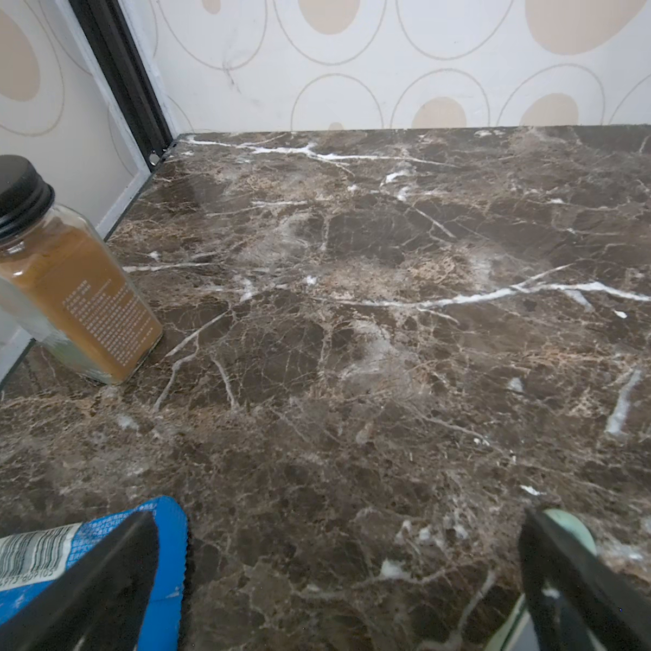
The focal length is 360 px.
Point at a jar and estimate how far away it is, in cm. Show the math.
Position in the image: (33, 254)
Endpoints: (1, 306), (88, 222)
Apparent span = sqrt((88 - 1)^2 + (306 - 222)^2) = 121 px
Physical span: about 5.1 cm
Distance from the camera = focal length * physical span / apparent span = 360 * 5.1 / 121 = 15.2 cm
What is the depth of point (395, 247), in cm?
26.1
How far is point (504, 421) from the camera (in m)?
0.179
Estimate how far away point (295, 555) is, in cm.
15.3
